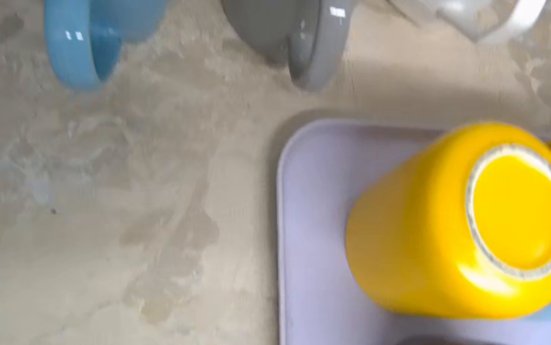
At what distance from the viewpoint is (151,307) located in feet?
0.774

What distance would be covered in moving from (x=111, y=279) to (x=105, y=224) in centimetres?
2.6

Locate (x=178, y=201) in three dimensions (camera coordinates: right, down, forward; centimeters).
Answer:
(-5.0, 1.6, 25.2)

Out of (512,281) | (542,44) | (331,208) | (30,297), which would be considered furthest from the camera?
(542,44)

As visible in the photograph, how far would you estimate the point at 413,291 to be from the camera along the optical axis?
0.651 ft

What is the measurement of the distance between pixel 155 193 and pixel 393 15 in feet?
0.620

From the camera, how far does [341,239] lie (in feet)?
0.848

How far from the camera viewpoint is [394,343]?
249 mm

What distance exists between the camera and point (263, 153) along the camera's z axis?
0.267 m

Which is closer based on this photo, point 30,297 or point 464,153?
point 464,153

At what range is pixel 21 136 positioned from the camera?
0.248 m

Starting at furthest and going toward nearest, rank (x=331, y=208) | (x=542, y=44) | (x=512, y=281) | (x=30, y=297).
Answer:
1. (x=542, y=44)
2. (x=331, y=208)
3. (x=30, y=297)
4. (x=512, y=281)

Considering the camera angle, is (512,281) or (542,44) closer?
(512,281)

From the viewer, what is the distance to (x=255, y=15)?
0.825 feet

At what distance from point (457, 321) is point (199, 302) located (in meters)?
0.151

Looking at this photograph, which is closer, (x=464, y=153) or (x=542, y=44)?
(x=464, y=153)

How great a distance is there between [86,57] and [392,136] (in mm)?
174

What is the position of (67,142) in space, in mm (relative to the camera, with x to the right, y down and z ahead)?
(-104, -13, 251)

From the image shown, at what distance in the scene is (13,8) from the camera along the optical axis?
0.264 metres

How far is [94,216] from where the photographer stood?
0.243m

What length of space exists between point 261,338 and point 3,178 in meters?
0.147

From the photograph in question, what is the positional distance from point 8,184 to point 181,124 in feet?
0.284

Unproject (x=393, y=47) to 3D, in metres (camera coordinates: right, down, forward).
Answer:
(0.080, -0.077, 0.302)
